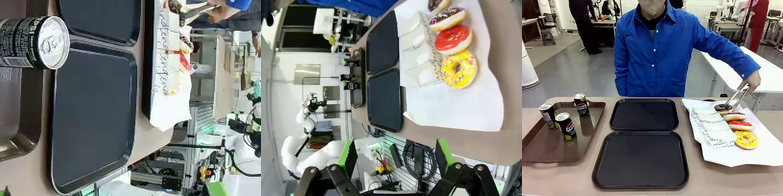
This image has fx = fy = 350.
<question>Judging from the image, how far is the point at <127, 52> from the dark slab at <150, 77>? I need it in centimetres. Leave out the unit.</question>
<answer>16.8</answer>
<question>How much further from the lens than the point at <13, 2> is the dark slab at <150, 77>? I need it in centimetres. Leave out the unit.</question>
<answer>49.8</answer>
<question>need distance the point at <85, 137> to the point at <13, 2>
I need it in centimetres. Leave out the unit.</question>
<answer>30.0</answer>
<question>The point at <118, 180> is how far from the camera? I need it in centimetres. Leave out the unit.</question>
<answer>113.7</answer>
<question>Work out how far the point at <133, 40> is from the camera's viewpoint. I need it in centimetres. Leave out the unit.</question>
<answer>80.1</answer>
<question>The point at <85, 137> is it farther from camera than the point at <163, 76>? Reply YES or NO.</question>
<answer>NO.</answer>
